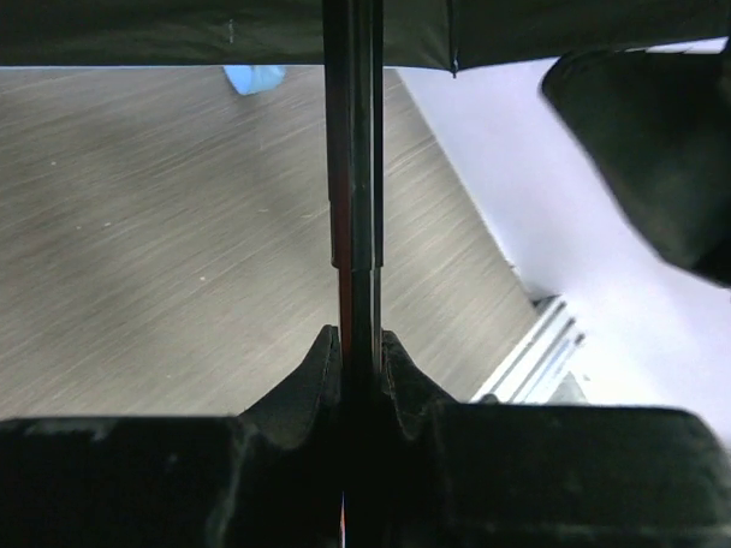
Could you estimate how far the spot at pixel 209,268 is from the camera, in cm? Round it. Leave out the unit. 44
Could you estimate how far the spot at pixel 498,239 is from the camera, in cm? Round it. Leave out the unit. 66
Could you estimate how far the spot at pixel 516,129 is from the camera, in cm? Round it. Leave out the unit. 59
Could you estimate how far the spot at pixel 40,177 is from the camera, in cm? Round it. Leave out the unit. 39
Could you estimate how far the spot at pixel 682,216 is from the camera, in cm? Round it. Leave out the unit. 14
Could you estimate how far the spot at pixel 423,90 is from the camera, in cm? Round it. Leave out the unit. 64
